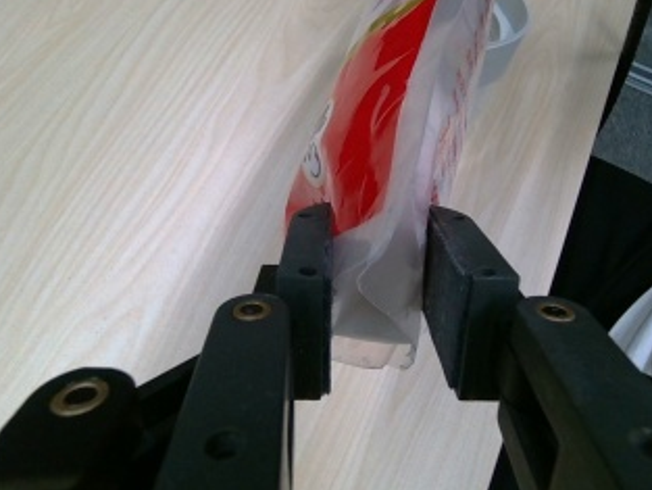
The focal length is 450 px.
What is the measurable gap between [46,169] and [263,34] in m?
0.194

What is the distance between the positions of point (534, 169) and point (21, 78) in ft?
1.292

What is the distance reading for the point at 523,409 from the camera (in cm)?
7.5

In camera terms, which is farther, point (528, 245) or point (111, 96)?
point (111, 96)

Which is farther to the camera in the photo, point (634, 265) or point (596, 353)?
point (634, 265)

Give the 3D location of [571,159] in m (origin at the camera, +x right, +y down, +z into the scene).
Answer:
(0.191, -0.066, 0.341)

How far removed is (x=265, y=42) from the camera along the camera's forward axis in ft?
1.215

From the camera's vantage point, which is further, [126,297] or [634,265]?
[634,265]

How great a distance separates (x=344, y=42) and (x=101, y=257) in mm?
250

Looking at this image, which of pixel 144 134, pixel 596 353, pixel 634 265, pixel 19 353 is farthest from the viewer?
pixel 634 265

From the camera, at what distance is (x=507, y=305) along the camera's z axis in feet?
0.269

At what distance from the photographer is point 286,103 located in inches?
13.79

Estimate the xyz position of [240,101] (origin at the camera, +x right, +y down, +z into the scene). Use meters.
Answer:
(-0.065, -0.110, 0.349)

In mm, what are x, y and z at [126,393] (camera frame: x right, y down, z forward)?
(-27, 20, 62)

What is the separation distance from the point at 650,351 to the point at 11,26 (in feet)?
1.841

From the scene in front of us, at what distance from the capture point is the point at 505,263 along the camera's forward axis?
0.085 metres

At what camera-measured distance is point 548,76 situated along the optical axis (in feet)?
1.212

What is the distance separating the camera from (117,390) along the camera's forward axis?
63mm

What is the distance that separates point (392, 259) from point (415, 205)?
14 millimetres

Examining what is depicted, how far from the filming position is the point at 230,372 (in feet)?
0.209

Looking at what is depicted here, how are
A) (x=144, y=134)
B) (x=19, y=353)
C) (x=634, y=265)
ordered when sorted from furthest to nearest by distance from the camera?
(x=634, y=265) → (x=144, y=134) → (x=19, y=353)

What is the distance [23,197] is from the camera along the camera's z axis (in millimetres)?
315
